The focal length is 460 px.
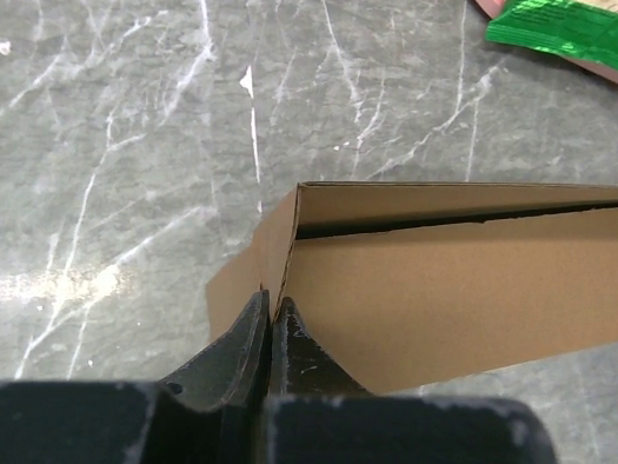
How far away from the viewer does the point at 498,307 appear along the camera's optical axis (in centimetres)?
20.4

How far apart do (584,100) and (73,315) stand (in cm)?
52.0

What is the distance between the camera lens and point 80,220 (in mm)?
319

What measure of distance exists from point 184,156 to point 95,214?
0.255ft

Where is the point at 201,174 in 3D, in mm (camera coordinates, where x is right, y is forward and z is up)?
(-82, 352, 43)

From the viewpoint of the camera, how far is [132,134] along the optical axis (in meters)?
0.342

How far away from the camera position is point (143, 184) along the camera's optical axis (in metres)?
0.337

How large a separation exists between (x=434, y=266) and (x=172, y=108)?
247 mm

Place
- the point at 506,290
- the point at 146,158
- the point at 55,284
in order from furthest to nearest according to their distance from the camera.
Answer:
the point at 146,158 → the point at 55,284 → the point at 506,290

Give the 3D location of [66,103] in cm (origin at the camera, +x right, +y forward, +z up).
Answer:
(-17.7, 33.3, 9.4)

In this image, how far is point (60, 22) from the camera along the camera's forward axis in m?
0.343

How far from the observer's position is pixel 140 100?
0.349 meters

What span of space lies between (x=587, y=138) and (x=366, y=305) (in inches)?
16.30

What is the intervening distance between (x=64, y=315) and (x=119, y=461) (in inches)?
12.42

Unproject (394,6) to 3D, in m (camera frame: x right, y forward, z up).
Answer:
(0.080, 0.439, 0.211)

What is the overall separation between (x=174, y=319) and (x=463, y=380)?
0.787 ft

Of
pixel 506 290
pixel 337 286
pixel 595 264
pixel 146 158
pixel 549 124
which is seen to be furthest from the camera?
pixel 549 124

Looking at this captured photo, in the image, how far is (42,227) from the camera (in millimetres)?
311

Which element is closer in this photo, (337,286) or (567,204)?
(337,286)

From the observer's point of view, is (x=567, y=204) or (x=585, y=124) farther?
(x=585, y=124)

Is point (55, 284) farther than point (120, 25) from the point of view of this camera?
No

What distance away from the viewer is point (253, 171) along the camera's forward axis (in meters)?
0.365

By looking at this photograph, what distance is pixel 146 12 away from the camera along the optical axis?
36.5 centimetres
